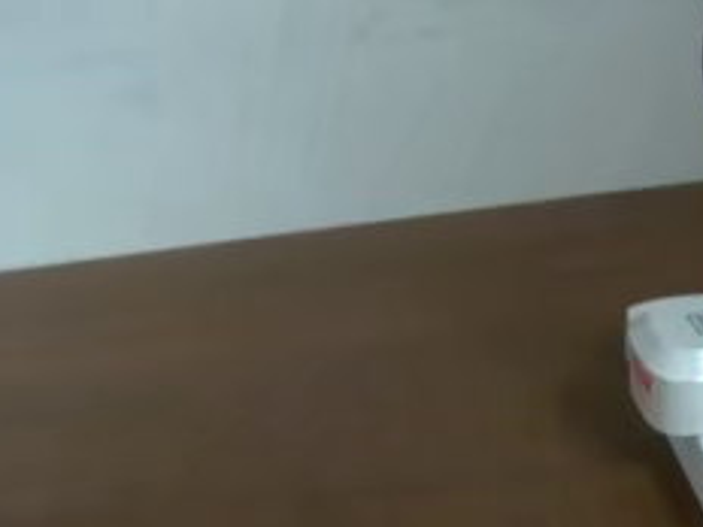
distance from the white wall at column 140, row 19 to the surface at column 580, row 186 (centimeters) = 29
nearer of the surface at column 431, row 89 and the surface at column 380, row 328 = surface at column 380, row 328
3D distance between the surface at column 310, row 159 and the surface at column 19, row 219 (centimeters) = 19
depth of the white wall at column 140, row 19 (centimeters) = 58
the surface at column 310, row 159 z distance from camera (centimeters) = 61
the surface at column 7, row 458 depth (centimeters) = 44
